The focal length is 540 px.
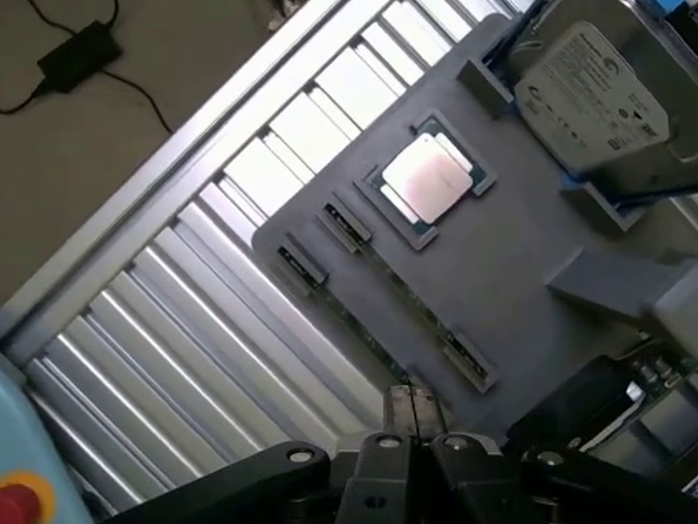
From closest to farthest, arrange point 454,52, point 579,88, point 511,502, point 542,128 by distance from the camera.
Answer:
point 511,502 → point 579,88 → point 542,128 → point 454,52

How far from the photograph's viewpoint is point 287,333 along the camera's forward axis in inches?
13.51

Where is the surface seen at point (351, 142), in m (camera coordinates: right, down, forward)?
(0.001, -0.072, 0.326)

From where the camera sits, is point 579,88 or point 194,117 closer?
point 579,88

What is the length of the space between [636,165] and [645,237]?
92 millimetres

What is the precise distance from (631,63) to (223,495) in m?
0.199

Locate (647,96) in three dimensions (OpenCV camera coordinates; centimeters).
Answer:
(11.5, -6.4, 20.2)

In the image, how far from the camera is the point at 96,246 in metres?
0.344

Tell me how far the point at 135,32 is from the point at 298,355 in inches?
42.43

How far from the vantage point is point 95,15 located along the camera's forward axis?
116.7 cm

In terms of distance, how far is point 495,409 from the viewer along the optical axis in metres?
0.329

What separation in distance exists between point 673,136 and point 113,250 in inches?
12.26

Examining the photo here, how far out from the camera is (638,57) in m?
0.189

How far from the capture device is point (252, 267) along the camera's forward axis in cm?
34.1

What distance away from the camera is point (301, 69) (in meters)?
0.331

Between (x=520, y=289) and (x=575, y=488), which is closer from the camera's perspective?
(x=575, y=488)

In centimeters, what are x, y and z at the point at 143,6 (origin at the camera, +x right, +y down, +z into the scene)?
(-44.3, -55.2, 115.8)

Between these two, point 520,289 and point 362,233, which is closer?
point 362,233

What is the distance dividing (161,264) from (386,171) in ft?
0.503

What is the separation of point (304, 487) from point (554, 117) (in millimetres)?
240

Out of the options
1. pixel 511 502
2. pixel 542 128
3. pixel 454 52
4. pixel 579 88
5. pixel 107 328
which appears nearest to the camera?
pixel 511 502

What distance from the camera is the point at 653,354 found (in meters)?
0.267

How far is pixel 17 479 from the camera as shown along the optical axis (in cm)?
30.6
